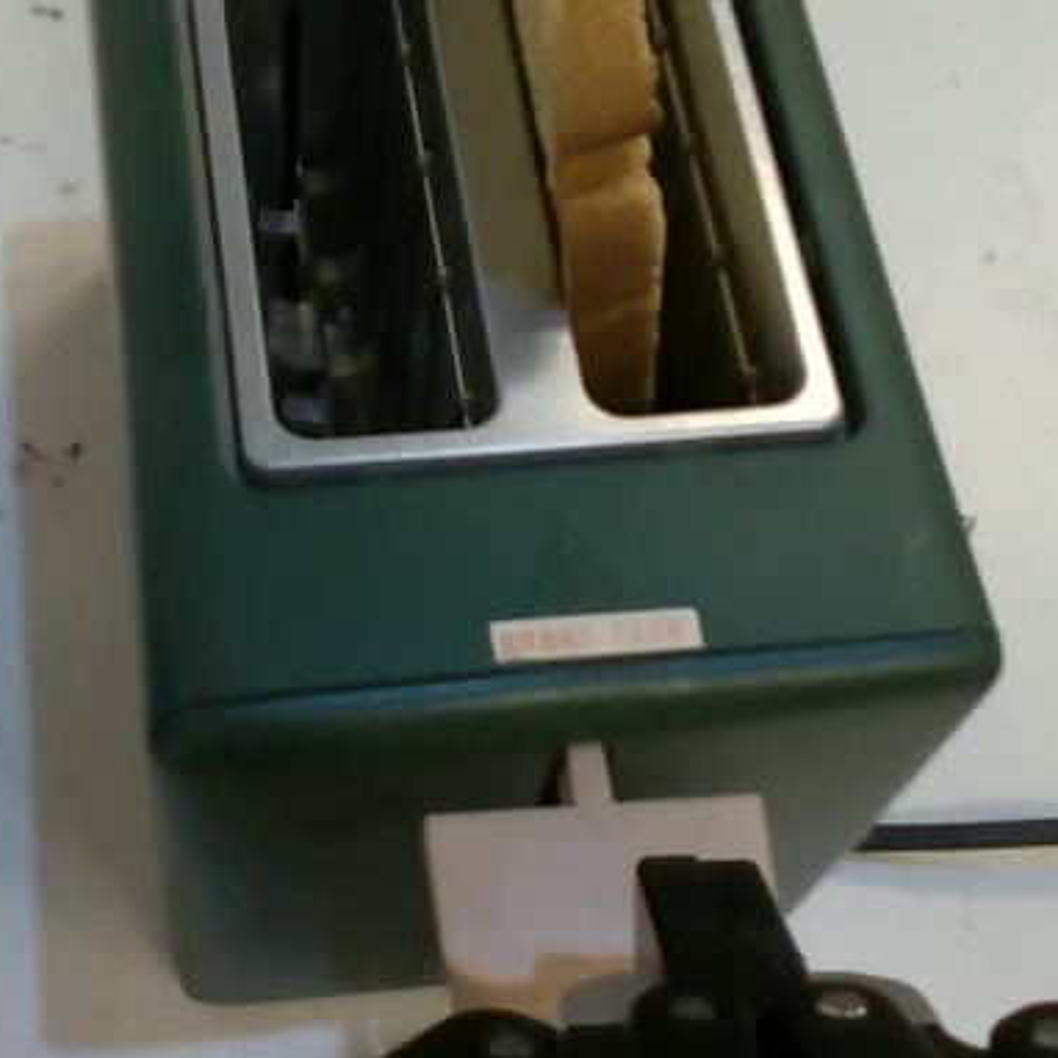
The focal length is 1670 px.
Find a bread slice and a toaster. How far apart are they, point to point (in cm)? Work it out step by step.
Bread slice: pixel (588, 56), depth ≈ 23.5 cm
Toaster: pixel (430, 569), depth ≈ 24.7 cm
Gap across the image ≈ 7.4 cm
Depth gap = 24.7 - 23.5 = 1.2 cm
Distance = √(gap across the image² + depth gap²) = √(7.4² + 1.2²) = 7.5 cm
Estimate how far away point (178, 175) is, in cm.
28.0
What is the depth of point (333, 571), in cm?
24.7
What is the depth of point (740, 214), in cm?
28.4
